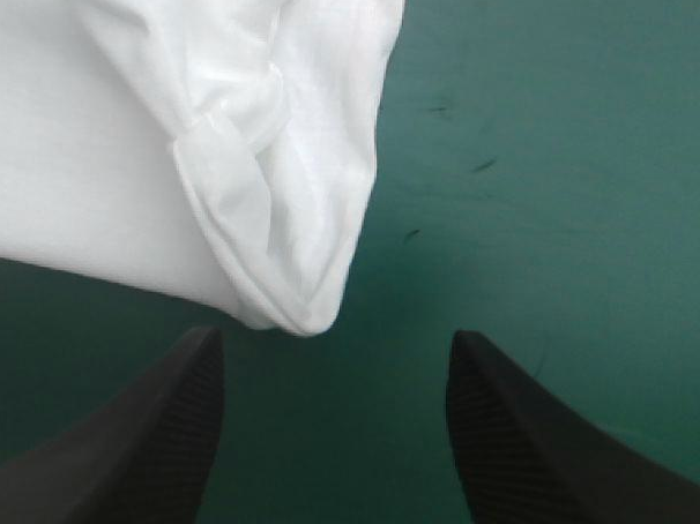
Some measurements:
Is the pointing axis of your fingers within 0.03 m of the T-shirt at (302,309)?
Yep.
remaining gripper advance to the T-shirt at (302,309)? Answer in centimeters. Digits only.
4.3
